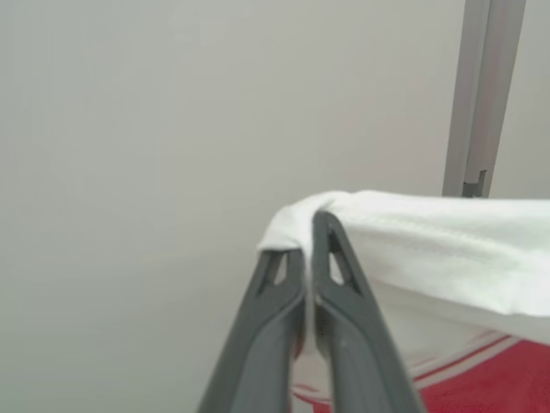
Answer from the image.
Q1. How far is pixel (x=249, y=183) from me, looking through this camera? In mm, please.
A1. 390 mm

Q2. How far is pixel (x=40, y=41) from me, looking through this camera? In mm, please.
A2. 295 mm

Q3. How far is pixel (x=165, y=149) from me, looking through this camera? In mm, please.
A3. 356 mm

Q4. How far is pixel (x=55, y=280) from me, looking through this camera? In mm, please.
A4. 390 mm

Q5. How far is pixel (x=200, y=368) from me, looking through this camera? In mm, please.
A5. 483 mm

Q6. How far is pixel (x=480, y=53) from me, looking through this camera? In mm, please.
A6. 381 mm

